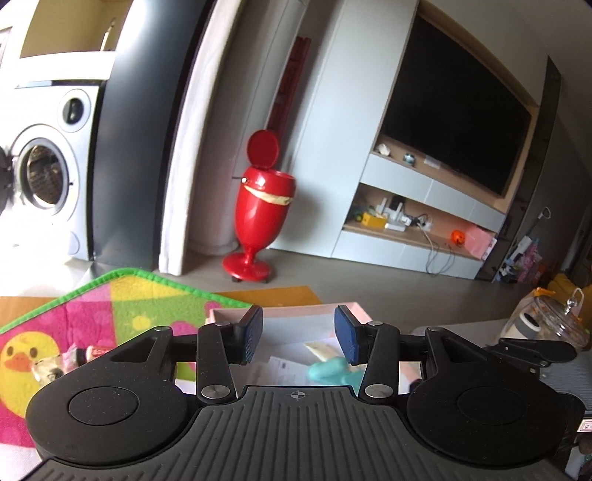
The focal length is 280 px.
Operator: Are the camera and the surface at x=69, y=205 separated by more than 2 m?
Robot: no
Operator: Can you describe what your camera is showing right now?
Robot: Black gripper jaws are in front of a pale open container and a colorful patterned cloth, with a home interior behind them that has a white front-loading appliance, a red pedestal bin and a large dark screen on the wall.
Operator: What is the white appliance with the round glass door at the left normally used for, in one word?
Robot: Laundry
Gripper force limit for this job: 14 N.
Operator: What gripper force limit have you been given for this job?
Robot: My gripper force limit for this job is 14 N.
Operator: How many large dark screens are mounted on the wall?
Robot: Just one
